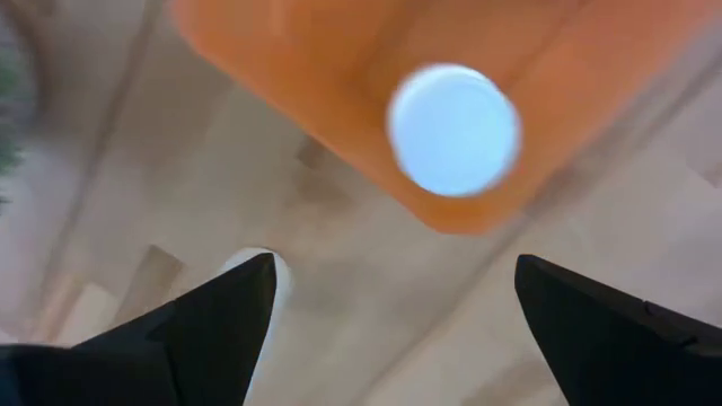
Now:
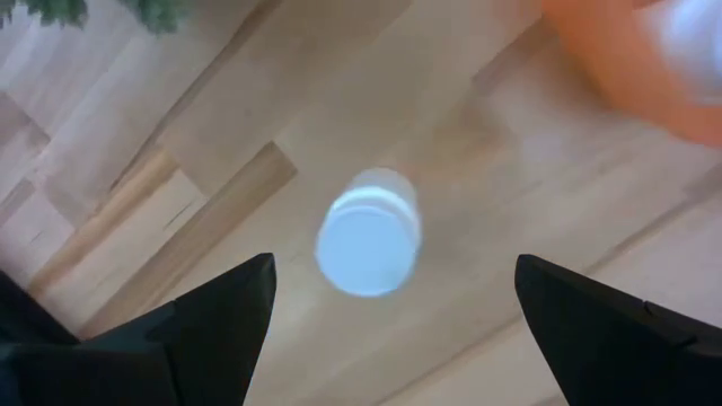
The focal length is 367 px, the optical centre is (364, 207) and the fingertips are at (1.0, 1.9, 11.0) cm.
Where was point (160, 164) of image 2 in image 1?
[70, 282]
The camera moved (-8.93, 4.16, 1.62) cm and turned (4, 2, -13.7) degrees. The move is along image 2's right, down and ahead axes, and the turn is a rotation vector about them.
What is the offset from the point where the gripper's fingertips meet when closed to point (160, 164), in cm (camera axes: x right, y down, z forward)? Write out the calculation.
Match in image 1: (70, 282)
Lens distortion: small
Corrected for the turn = (70, 282) rotated by (-4, -2, 13.7) degrees = (32, 235)
Parallax in x = 32 − 160 = -128 px
Pixels from centre = 32 − 364 = -332 px
Depth = (focal length × move right − pixels from centre × move ahead) / parallax = (367 × (-8.93) − (-332) × 1.62) / (-128) = (-3277.31 − (-537.84)) / (-128) = -2739.47 / (-128) = 21.4 cm
Right of the camera = (x − centre x) × depth / focal length = (160 − 364) × 21.4 / 367 = -11.9 cm
Down from the camera = (y − centre y) × depth / focal length = (164 − 207) × 21.4 / 367 = -2.5 cm
Offset = (right, down, depth) − fingertips = (-11.9, -2.5, 21.4) − (1.0, 1.9, 11.0) = (-12.9, -4.4, 10.4) cm
Would the fingertips close on that exact spot? no
